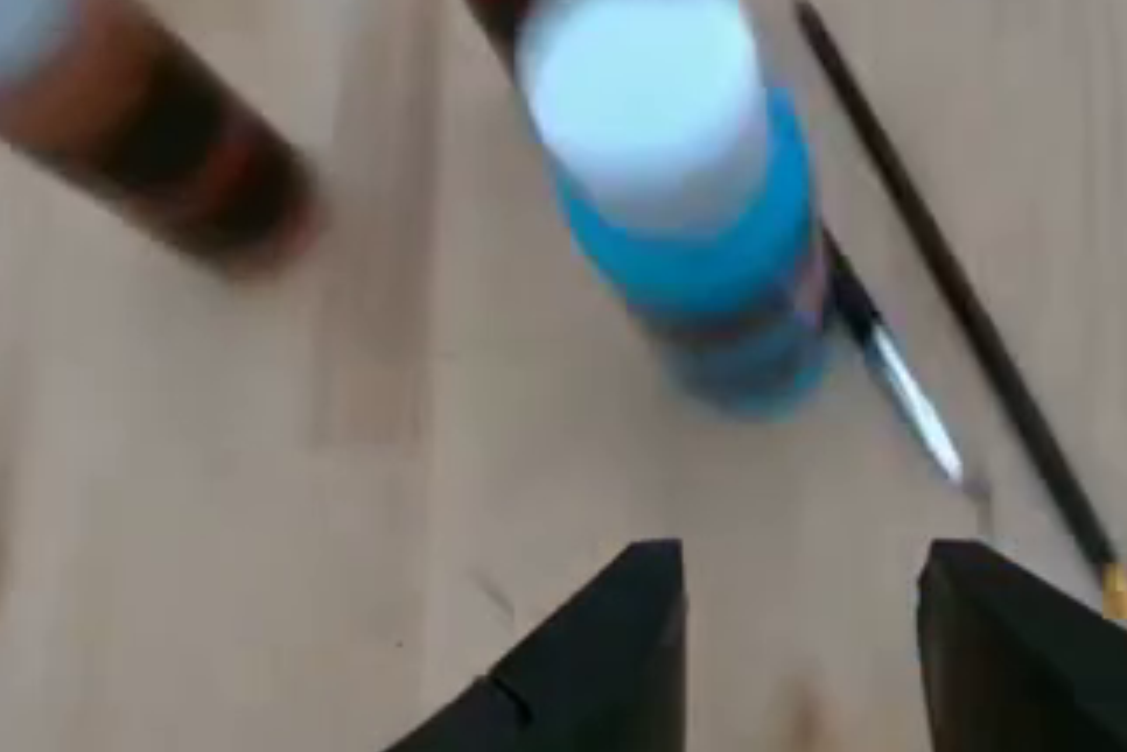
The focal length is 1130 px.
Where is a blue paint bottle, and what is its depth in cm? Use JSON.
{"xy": [663, 117], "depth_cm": 12.9}
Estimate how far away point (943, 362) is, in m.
0.214
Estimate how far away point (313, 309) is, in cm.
24.3
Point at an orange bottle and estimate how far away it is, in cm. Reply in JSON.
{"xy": [47, 54], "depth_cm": 17.4}
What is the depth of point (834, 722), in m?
0.200
